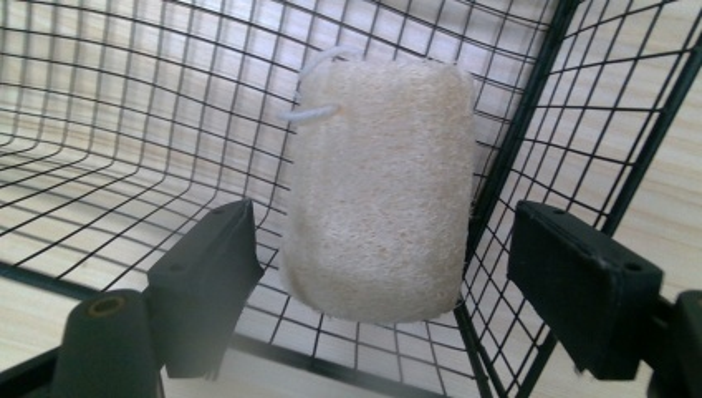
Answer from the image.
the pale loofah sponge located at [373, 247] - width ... 0.056 meters.
